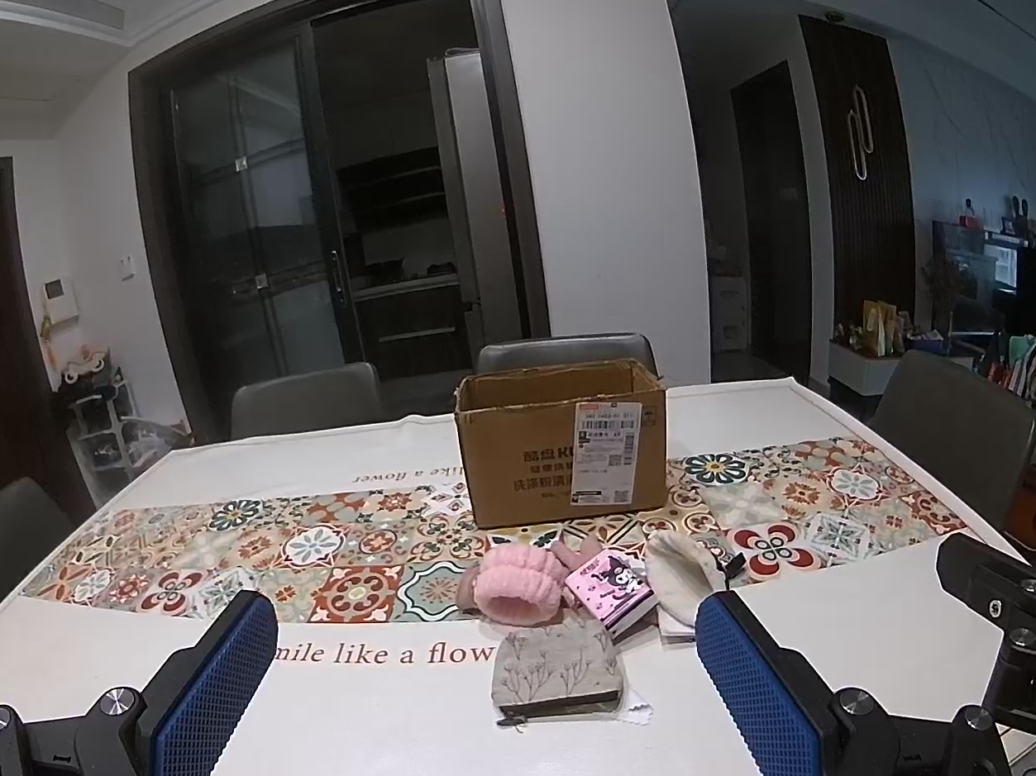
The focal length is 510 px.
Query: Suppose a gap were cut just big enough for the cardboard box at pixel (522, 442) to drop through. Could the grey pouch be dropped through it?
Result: Yes.
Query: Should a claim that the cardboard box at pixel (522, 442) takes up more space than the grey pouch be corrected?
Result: No.
